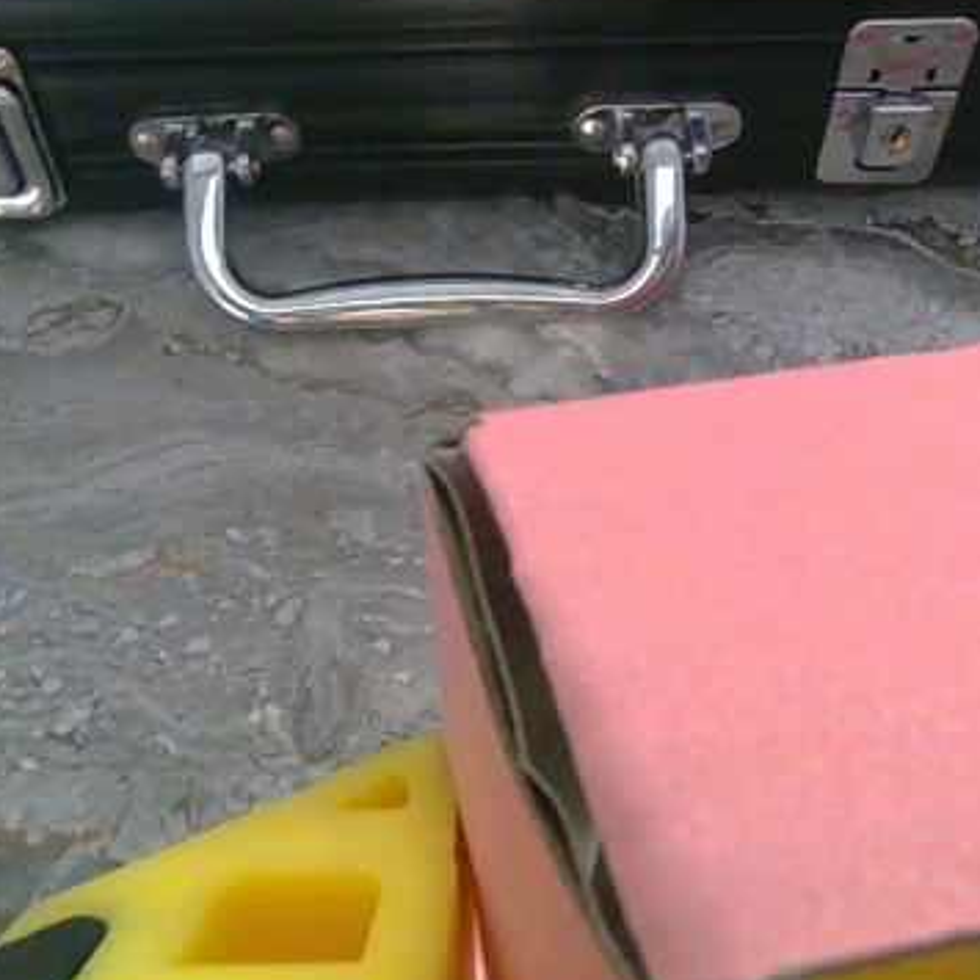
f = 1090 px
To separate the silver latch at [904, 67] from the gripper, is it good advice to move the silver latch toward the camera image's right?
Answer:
yes
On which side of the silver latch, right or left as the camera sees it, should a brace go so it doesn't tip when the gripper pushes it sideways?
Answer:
right
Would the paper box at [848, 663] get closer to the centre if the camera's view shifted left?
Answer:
no
